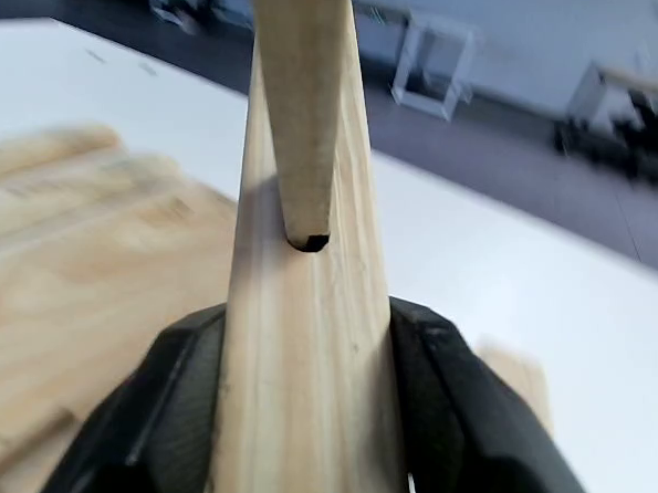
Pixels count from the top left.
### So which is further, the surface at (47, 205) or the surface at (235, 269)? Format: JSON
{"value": "surface at (47, 205)"}

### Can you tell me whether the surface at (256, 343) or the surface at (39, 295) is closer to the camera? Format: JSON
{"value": "surface at (256, 343)"}

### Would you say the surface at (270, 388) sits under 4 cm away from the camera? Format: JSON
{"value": false}

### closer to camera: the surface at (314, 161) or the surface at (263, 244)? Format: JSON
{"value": "surface at (314, 161)"}

